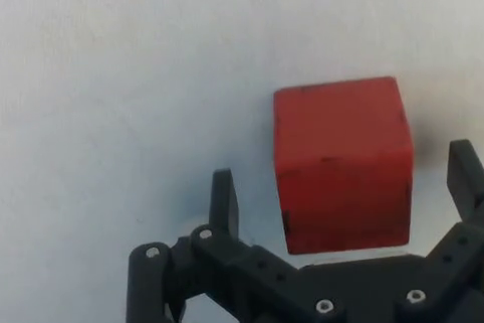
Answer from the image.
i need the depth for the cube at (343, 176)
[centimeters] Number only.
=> 21
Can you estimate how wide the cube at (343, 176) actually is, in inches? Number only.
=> 2
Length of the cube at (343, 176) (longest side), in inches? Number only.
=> 3
